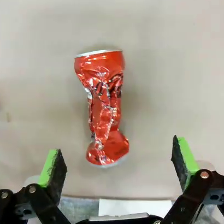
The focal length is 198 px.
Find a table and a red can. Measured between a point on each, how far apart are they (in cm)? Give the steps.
Table: at (204, 71), depth ≈ 22.9 cm
Red can: at (103, 106), depth ≈ 19.0 cm
Gap across the image ≈ 13.3 cm
Depth gap = 22.9 - 19.0 = 3.9 cm
Distance = √(gap across the image² + depth gap²) = √(13.3² + 3.9²) = 13.9 cm
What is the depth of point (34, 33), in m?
0.217
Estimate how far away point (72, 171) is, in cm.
25.3
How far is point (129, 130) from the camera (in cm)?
24.2
